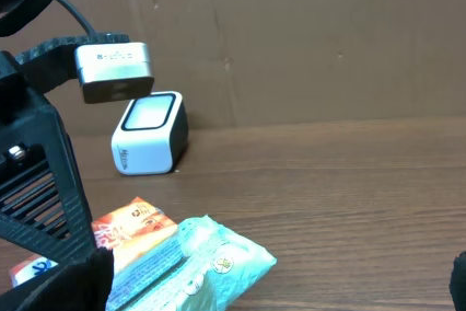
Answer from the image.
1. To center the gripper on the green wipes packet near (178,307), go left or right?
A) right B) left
B
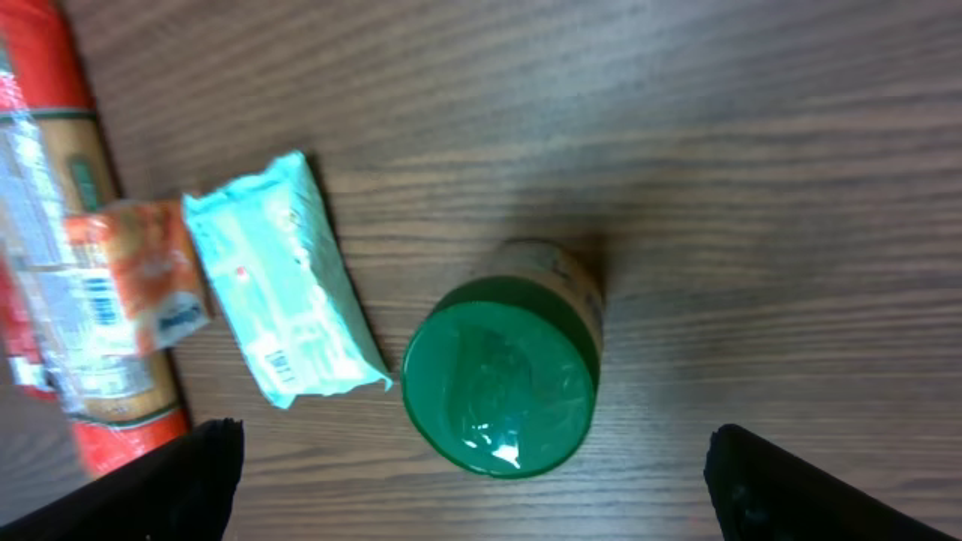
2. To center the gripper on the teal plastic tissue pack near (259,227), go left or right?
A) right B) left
B
